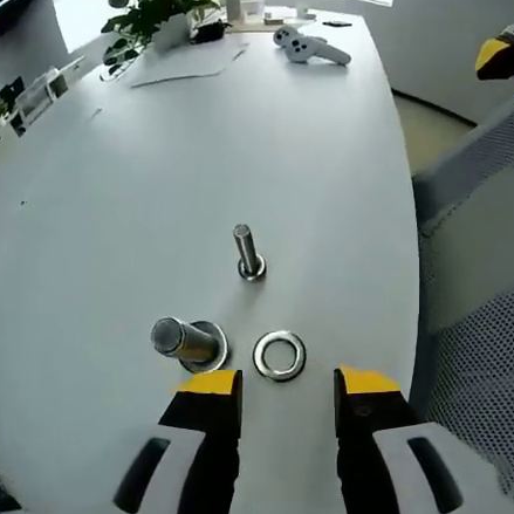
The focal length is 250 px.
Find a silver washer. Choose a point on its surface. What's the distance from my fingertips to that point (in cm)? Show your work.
Where the fingertips would meet: at (279, 356), depth ≈ 12.4 cm
Silver washer: at (286, 336), depth ≈ 16.6 cm
Forward = object depth - fingertip depth = 16.6 - 12.4 = 4.2 cm
Right of the fingertips ≈ 0.4 cm
Down from the fingertips ≈ 0.2 cm
Distance = sqrt(forward^2 + right^2 + down^2) = sqrt(4.2^2 + 0.4^2 + 0.2^2) = 4.2 cm
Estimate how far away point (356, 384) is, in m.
0.088
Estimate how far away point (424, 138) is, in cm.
144.2
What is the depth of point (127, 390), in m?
0.144
